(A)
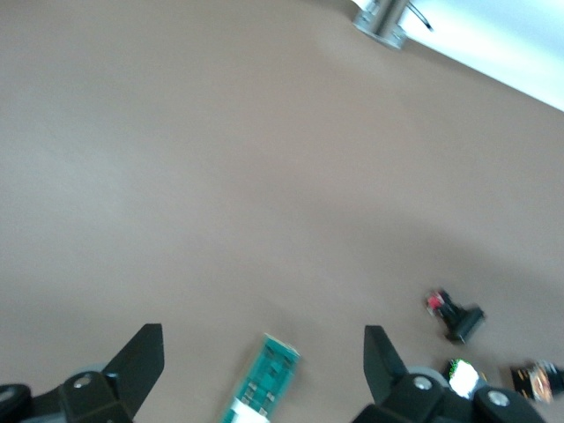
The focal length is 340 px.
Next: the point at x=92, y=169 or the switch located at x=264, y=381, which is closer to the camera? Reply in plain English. Comparing the point at x=92, y=169 and the switch located at x=264, y=381, the smaller distance from the camera belongs to the switch located at x=264, y=381.
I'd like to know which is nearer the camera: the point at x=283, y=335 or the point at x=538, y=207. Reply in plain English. Of the point at x=283, y=335 and the point at x=538, y=207, the camera is closer to the point at x=283, y=335.
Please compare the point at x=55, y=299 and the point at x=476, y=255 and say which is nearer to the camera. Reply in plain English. When the point at x=55, y=299 and the point at x=476, y=255 are compared by distance to the camera, the closer is the point at x=55, y=299.
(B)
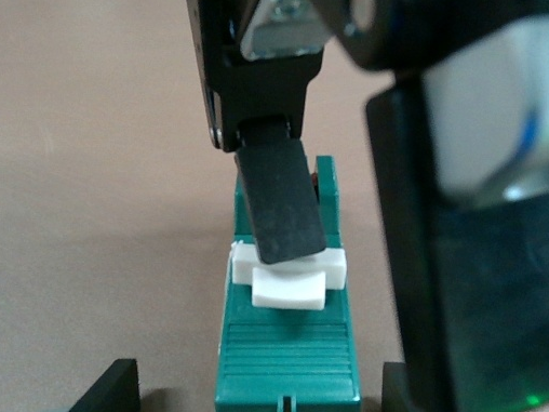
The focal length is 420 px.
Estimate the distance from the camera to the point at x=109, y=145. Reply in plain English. The camera's distance to the point at x=109, y=145 comes out to 27.4 cm.
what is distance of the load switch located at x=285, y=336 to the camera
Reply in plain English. The distance between the lens and the load switch located at x=285, y=336 is 13.0 cm.
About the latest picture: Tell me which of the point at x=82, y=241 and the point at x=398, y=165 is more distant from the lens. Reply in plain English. Between the point at x=82, y=241 and the point at x=398, y=165, the greater distance from the camera belongs to the point at x=82, y=241.
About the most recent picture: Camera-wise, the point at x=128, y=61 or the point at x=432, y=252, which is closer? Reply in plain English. In the depth comparison of the point at x=128, y=61 and the point at x=432, y=252, the closer one is the point at x=432, y=252.
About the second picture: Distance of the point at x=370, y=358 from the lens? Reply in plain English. As far as I can tell, the point at x=370, y=358 is 15.5 cm from the camera.
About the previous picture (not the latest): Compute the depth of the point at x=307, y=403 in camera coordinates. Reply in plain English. From where the picture was taken, the point at x=307, y=403 is about 40.1 cm away.
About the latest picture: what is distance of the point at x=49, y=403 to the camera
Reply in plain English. Seen from the camera, the point at x=49, y=403 lies at a depth of 14.5 cm.
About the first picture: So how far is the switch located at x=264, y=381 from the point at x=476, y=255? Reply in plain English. The distance of the switch located at x=264, y=381 from the point at x=476, y=255 is about 33.4 cm.
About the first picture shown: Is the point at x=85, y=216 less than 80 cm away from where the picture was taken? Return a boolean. true
